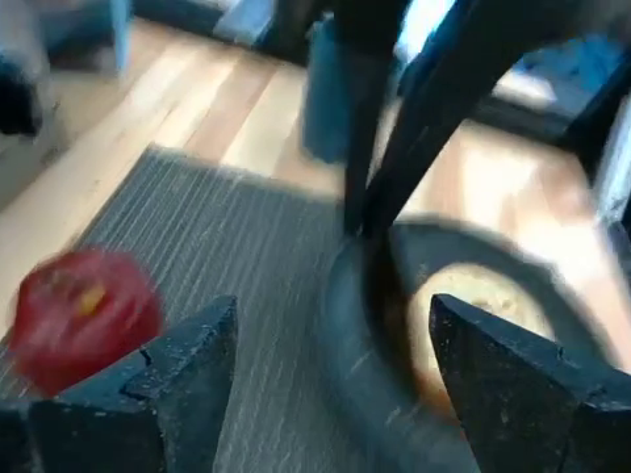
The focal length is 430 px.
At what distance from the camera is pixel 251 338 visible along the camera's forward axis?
25.7 cm

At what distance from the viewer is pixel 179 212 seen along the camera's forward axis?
12.19 inches

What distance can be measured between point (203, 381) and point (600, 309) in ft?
1.224

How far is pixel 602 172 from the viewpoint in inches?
18.32

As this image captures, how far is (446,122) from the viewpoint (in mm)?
123

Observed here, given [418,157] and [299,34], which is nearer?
[418,157]

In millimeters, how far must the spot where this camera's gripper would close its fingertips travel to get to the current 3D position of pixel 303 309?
173

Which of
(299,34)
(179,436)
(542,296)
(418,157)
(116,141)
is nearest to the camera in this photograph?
(179,436)

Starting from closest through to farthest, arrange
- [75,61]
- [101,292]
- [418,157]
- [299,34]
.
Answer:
[418,157]
[101,292]
[75,61]
[299,34]

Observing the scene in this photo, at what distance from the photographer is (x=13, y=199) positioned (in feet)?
0.922

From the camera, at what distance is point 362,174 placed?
0.490 feet

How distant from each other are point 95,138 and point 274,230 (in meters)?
0.169

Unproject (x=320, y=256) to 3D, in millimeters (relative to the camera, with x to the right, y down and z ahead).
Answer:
(3, 15, 314)

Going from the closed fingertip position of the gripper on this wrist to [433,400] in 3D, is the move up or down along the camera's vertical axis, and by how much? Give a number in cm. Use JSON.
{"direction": "down", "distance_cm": 7.5}

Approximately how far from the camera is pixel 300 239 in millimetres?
321

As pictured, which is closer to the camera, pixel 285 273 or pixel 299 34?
pixel 285 273

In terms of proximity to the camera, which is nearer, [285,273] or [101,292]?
[101,292]

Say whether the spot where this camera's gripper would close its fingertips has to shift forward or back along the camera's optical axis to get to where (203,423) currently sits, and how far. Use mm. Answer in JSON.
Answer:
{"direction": "back", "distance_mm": 34}

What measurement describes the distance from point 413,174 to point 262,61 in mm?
417

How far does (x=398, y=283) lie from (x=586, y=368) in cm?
23.1

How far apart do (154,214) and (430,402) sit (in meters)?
0.222

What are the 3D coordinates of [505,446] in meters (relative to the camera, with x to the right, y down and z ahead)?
(0.034, 0.037, 0.076)

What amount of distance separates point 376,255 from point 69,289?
19.8 centimetres

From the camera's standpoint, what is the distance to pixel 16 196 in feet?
0.930

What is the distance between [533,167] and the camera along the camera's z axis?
47.9 cm

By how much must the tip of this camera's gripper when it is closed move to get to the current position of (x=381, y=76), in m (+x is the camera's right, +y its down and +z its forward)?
(0.015, -0.068, 0.019)

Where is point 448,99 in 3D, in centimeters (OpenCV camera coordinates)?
(3.6, -3.7, 11.8)
